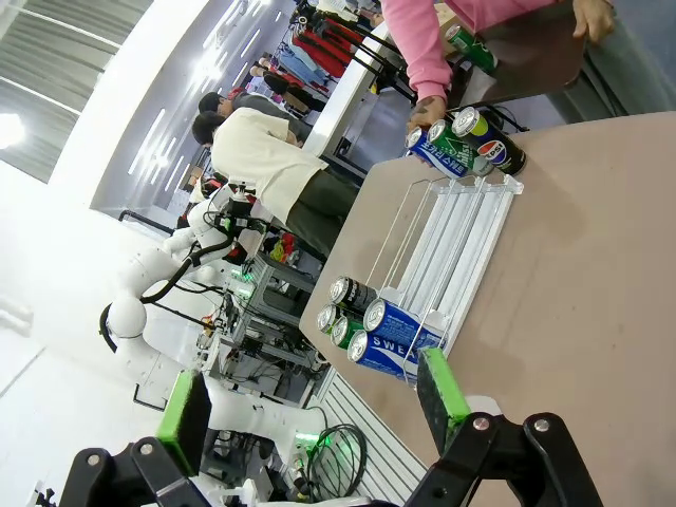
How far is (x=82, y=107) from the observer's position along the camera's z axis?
3726mm

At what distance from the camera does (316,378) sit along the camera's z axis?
293.3cm

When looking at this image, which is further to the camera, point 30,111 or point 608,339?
point 30,111

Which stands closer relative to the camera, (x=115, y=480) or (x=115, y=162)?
(x=115, y=480)

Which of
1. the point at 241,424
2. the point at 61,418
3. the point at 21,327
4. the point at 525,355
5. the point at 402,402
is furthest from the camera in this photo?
the point at 21,327

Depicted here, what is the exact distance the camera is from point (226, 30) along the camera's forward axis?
15.477 ft

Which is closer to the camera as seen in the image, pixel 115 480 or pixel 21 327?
pixel 115 480

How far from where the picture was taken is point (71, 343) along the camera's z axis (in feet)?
12.117

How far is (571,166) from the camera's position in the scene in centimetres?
50.1

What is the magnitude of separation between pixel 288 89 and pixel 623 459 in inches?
219.18

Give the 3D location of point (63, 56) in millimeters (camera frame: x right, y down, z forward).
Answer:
(-3547, -2665, 3505)

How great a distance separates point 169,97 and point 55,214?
7.212ft

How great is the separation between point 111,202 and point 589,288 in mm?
5229

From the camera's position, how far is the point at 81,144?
372.5 cm

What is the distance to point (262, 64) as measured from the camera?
501.0 centimetres

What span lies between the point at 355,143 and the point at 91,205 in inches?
128.04

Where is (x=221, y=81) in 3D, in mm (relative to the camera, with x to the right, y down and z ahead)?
(-1667, -2570, 4865)

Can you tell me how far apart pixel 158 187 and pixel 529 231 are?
595.7cm

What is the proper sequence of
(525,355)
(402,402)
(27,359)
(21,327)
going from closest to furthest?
(525,355) < (402,402) < (27,359) < (21,327)

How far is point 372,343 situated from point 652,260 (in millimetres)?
398

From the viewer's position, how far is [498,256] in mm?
581

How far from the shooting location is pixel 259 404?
1011mm

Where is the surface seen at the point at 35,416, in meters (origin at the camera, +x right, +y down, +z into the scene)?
(-2.807, 1.422, 2.538)
